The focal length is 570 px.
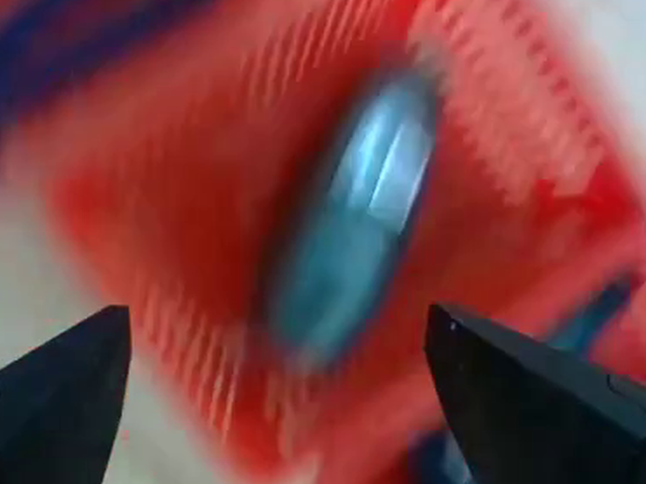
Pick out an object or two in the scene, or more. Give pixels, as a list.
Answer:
- dark grey bottle [354, 216]

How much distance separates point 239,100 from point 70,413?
15.1 cm

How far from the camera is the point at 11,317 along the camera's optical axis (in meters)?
0.196

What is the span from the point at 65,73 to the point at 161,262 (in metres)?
0.075

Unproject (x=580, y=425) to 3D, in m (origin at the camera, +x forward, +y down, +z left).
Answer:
(0.078, 0.024, -0.033)

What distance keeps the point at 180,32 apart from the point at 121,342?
0.138 meters

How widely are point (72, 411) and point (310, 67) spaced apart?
16.3cm

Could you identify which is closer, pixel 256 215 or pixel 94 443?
pixel 94 443

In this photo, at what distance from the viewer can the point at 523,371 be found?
88 mm

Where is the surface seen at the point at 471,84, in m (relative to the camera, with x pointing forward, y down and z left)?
(0.223, -0.059, -0.054)

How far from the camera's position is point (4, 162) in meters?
0.189

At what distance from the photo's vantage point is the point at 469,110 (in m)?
0.223

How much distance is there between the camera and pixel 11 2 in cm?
18.2

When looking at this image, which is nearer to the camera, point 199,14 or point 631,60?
point 199,14

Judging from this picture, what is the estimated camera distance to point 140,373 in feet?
0.683

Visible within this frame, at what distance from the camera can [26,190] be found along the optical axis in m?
0.192

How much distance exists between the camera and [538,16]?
0.230 metres
